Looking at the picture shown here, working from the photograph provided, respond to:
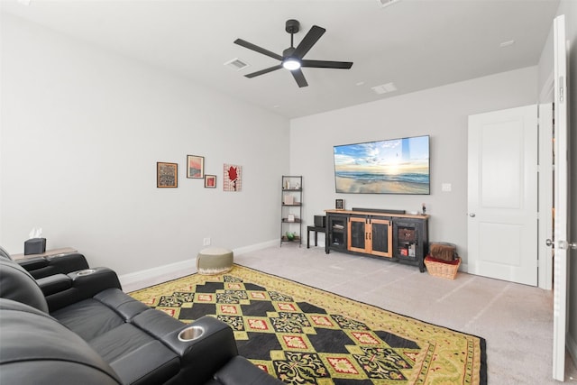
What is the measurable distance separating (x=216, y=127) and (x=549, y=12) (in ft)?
14.6

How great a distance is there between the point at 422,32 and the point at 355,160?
260cm

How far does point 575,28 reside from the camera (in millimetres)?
2078

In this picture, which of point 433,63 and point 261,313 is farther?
point 433,63

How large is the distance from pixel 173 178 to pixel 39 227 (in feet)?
5.41

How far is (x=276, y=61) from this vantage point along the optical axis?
142 inches

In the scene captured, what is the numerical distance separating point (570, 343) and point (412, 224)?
2.31 metres

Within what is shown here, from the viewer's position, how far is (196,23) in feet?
9.29

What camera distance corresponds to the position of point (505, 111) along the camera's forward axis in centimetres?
368

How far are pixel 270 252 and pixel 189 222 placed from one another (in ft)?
5.67

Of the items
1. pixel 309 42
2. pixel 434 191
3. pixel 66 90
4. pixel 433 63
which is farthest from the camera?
pixel 434 191

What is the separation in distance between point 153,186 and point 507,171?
5061mm

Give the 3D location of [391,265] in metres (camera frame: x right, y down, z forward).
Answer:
(1.75, 1.24, 4.44)

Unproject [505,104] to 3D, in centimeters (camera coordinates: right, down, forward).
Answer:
(320, -131, 387)

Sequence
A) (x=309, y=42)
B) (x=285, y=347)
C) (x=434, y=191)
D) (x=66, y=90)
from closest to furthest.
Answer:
(x=285, y=347) → (x=309, y=42) → (x=66, y=90) → (x=434, y=191)

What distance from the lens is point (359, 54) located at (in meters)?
3.42

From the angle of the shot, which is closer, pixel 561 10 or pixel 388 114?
pixel 561 10

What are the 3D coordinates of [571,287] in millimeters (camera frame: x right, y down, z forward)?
(2317, 776, 2148)

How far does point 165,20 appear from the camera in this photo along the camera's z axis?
9.15ft

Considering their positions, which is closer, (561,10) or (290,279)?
(561,10)

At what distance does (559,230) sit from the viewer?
1.77 m

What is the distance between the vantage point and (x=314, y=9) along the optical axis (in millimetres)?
2574

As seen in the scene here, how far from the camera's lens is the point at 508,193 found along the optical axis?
12.1 feet
